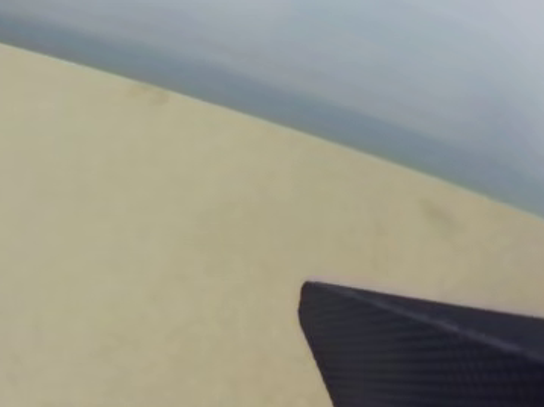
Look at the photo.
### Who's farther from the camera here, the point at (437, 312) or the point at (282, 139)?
the point at (282, 139)

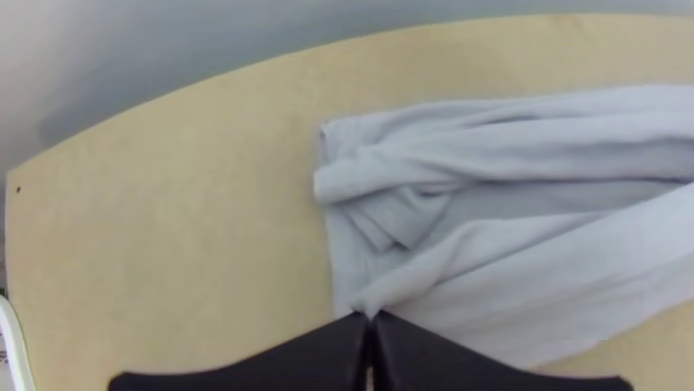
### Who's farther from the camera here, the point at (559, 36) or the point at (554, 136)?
the point at (559, 36)

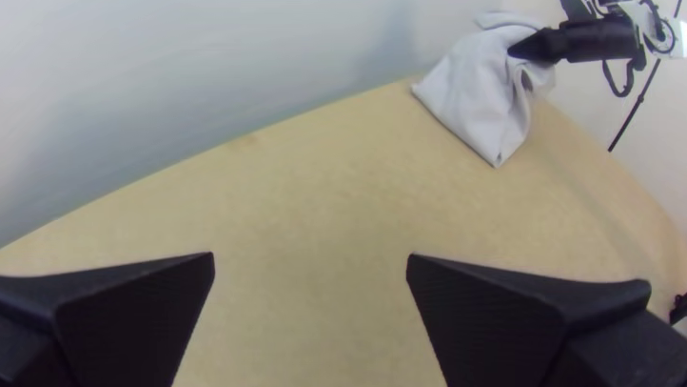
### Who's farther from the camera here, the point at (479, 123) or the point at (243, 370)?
the point at (479, 123)

